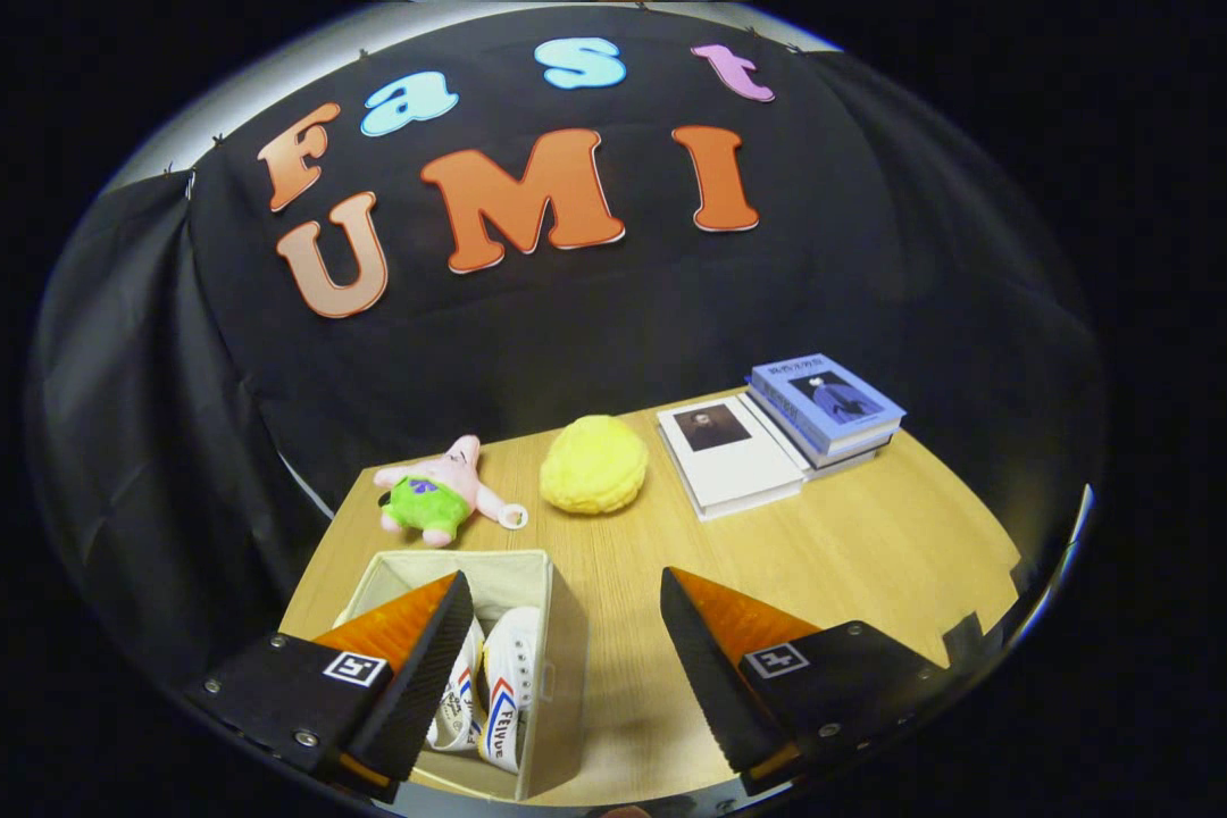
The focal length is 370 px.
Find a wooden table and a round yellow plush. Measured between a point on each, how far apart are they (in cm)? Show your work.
Wooden table: at (849, 545), depth ≈ 35.0 cm
Round yellow plush: at (594, 464), depth ≈ 49.2 cm
Offset across the image ≈ 34.6 cm
Depth offset = 49.2 − 35.0 = 14.2 cm
Distance = √(offset across the image² + depth offset²) = √(34.6² + 14.2²) = 37.4 cm
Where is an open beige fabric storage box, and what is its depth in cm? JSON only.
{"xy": [553, 614], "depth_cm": 24.5}
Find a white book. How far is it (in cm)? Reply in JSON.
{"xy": [729, 455], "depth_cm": 52.9}
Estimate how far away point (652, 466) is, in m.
0.610
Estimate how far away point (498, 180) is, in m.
0.569
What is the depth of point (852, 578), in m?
0.307
